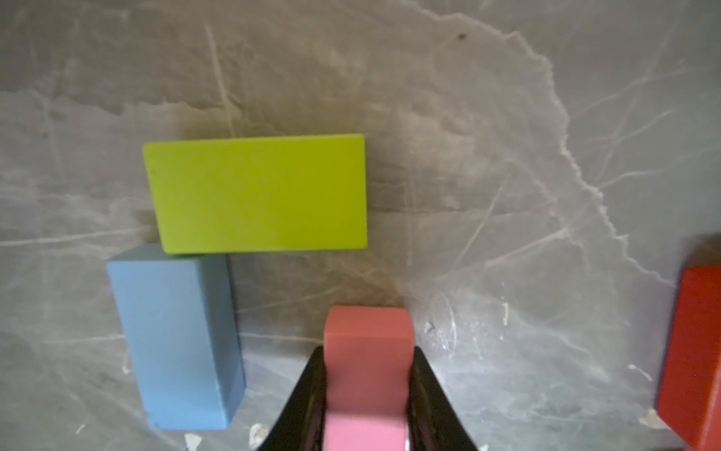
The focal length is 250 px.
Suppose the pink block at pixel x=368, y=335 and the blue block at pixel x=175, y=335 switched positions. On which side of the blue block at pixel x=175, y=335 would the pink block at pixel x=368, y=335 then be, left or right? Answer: left
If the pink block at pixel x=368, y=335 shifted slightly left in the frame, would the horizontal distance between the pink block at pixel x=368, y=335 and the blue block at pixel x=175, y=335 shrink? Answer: yes
